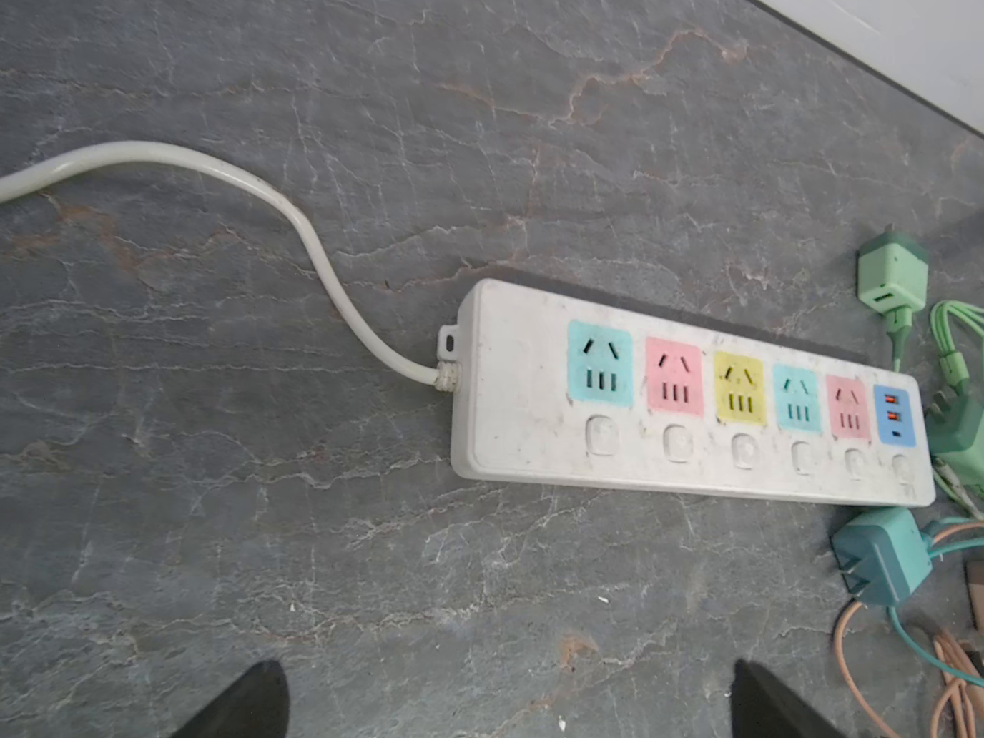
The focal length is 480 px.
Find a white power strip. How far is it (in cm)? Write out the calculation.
Location: (602, 397)
Edges: (681, 491), (692, 326)
Size in pixels = sqrt((692 - 681)**2 + (491 - 326)**2) = 165 px
Actual size ~ 7.8 cm
Depth = focal length * actual size / size in pixels = 480 * 7.8 / 165 = 22.7 cm
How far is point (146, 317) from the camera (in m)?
0.180
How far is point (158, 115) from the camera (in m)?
0.195
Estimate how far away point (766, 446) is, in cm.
24.8
